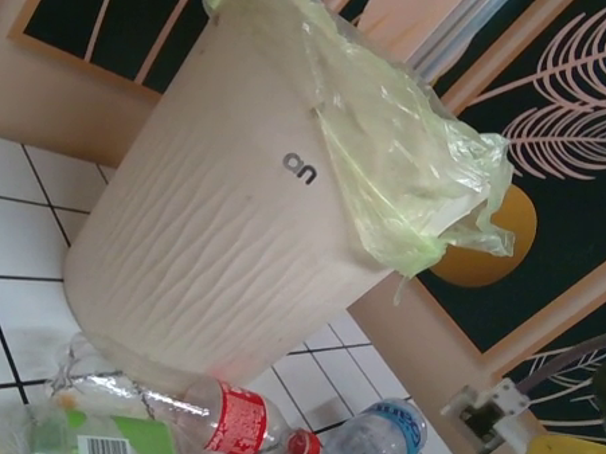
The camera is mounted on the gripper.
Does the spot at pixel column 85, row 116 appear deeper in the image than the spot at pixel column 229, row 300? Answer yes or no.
yes
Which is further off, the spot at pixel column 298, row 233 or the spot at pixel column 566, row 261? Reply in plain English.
The more distant is the spot at pixel column 566, row 261.
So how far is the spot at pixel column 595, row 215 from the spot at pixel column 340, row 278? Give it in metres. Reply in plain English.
About 0.550 m apart.
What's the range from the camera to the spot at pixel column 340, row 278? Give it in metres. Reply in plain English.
That's 0.382 m.
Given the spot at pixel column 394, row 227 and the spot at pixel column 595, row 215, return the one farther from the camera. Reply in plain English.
The spot at pixel column 595, row 215, by depth.
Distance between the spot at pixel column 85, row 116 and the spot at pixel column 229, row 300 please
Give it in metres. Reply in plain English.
roughly 0.343 m
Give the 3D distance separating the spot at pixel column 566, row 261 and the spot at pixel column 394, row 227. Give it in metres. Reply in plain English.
The distance is about 0.539 m.
